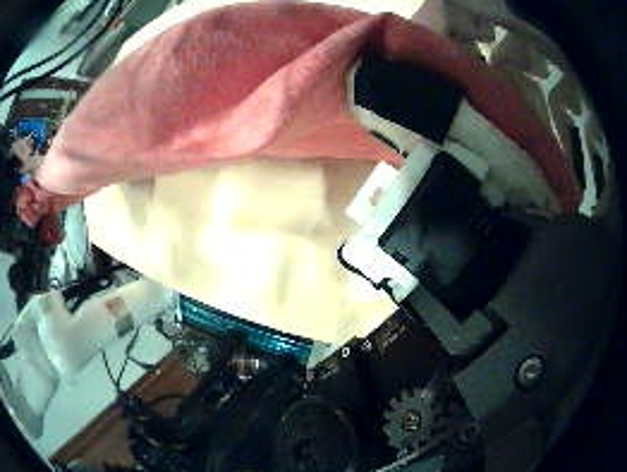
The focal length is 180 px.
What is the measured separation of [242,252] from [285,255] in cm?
6.5

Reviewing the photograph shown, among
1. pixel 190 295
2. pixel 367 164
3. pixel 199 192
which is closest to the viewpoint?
pixel 367 164

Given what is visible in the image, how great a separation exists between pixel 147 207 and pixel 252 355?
15.07 inches

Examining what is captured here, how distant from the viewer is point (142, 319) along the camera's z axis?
24.3 cm

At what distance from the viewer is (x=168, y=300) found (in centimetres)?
31.5

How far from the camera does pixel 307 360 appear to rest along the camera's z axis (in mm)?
311

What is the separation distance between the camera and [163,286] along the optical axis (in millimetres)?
308

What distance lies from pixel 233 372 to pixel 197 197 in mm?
433

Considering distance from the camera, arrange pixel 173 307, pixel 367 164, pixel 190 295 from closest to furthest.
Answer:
pixel 367 164, pixel 190 295, pixel 173 307

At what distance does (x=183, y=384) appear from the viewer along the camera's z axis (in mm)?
891

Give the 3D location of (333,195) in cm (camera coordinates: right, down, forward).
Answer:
(2.5, -4.9, 21.5)

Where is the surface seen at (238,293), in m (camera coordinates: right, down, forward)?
(-0.116, 0.090, 0.257)

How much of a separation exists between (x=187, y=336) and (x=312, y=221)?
0.446m

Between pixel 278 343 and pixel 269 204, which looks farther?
pixel 278 343

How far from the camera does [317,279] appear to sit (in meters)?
0.236

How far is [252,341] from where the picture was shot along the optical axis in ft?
1.072

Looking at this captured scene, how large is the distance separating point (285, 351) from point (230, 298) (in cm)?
16.2

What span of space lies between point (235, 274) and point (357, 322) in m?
0.192

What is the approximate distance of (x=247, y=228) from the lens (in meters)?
0.236

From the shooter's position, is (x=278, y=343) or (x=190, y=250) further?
(x=278, y=343)

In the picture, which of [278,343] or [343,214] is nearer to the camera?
[343,214]

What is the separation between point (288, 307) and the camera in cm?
25.0

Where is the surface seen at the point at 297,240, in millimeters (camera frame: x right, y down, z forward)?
(-20, 6, 230)
